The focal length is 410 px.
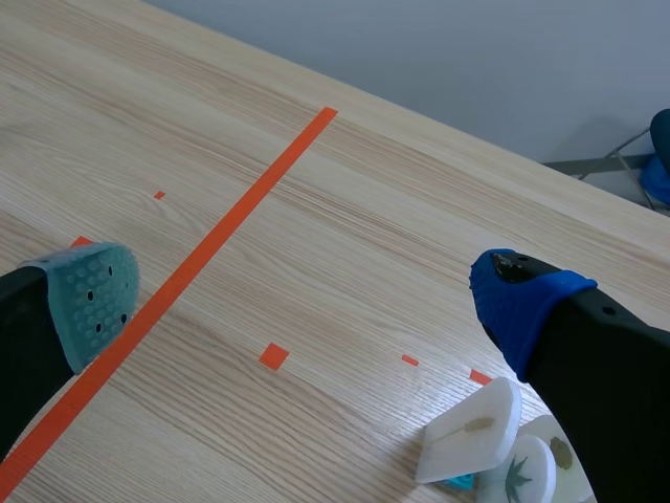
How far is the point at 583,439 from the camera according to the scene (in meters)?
0.079

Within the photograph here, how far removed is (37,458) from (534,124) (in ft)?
4.839

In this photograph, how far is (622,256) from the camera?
46.9 cm

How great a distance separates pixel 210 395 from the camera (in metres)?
0.330

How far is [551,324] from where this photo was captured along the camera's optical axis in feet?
0.285

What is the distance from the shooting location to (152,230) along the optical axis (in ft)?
1.344

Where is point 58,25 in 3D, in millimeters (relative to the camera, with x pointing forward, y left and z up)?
(575, 403, 319)

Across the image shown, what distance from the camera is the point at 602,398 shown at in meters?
0.074

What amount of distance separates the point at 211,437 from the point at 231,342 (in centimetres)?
7.8

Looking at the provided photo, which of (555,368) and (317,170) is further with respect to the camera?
(317,170)

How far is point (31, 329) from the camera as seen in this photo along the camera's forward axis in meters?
0.079

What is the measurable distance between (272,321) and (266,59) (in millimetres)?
411

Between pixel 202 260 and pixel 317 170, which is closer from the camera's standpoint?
pixel 202 260

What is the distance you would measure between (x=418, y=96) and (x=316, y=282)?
942 millimetres

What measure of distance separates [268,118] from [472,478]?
44.7cm

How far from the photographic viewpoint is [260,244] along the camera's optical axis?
0.416 meters

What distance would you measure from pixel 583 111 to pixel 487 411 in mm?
1413

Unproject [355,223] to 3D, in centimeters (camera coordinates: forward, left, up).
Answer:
(44.6, -1.5, 2.8)

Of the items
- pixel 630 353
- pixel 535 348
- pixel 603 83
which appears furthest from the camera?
pixel 603 83

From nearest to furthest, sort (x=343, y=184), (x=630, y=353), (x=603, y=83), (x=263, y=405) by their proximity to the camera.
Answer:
(x=630, y=353), (x=263, y=405), (x=343, y=184), (x=603, y=83)

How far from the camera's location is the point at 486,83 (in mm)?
1180

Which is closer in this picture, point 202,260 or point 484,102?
point 202,260

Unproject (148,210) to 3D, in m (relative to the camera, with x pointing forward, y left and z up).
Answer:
(0.422, 0.200, 0.041)
